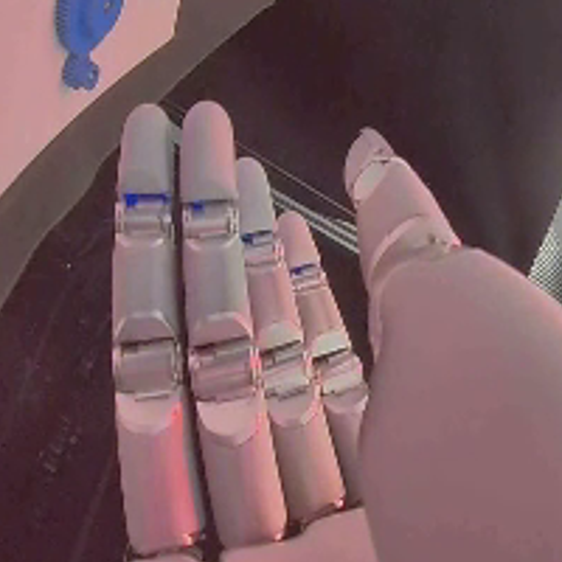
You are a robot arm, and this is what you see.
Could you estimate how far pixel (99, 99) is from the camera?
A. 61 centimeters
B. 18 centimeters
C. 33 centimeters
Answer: C. 33 centimeters
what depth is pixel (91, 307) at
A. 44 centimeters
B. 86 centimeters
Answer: B. 86 centimeters
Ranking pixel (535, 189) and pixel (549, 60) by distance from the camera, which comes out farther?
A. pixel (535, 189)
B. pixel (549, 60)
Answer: A. pixel (535, 189)
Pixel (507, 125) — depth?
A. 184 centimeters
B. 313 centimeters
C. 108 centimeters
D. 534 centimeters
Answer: C. 108 centimeters
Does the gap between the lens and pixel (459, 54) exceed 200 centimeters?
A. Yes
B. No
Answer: B. No
